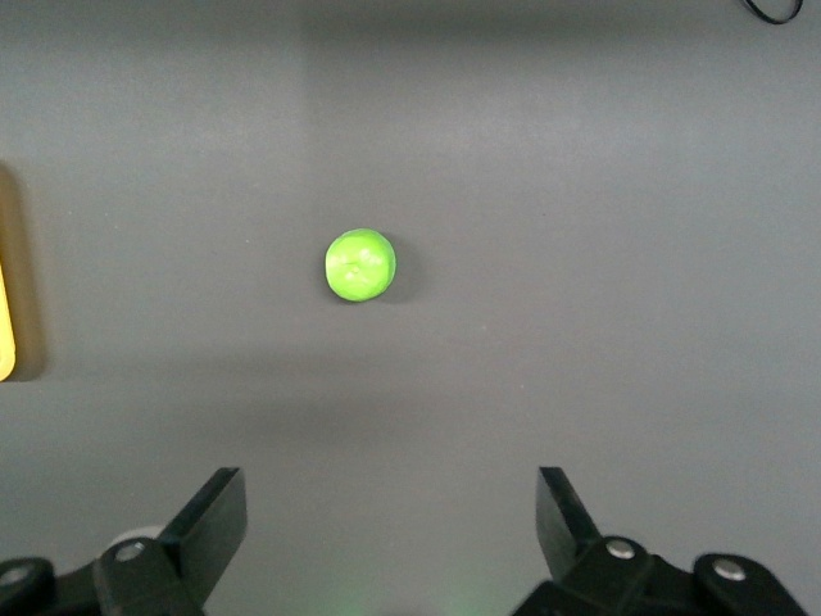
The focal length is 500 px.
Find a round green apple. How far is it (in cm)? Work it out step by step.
Position in the image: (361, 259)
Endpoints: (361, 229), (361, 300)
Size in pixels = 300 - 229 = 71 px
Physical size ≈ 7.5 cm
Distance = focal length * physical size / size in pixels = 500 * 7.5 / 71 = 52.8 cm
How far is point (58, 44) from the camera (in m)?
0.532
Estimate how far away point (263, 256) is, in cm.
57.3
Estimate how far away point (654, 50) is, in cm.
52.5
